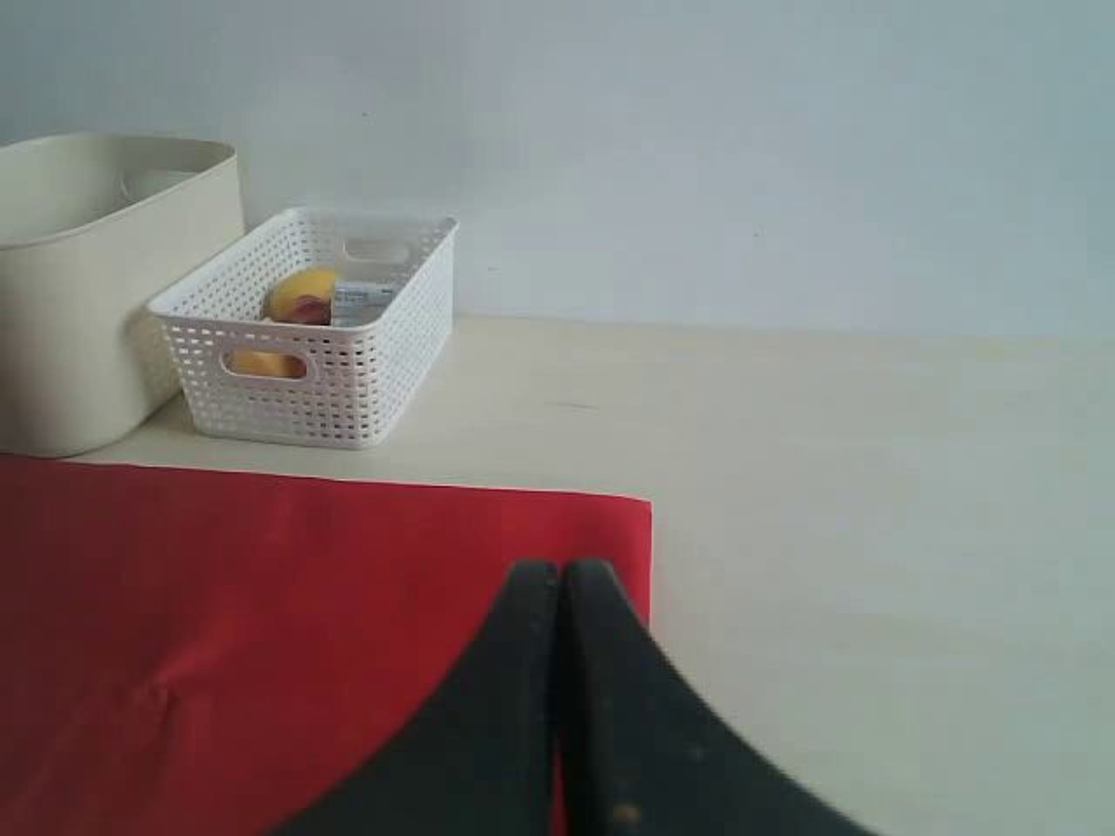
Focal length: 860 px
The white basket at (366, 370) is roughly 21 cm across.
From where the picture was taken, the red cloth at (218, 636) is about 39 cm away.
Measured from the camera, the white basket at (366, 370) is 52 cm away.
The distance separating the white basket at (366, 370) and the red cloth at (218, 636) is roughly 18 cm.
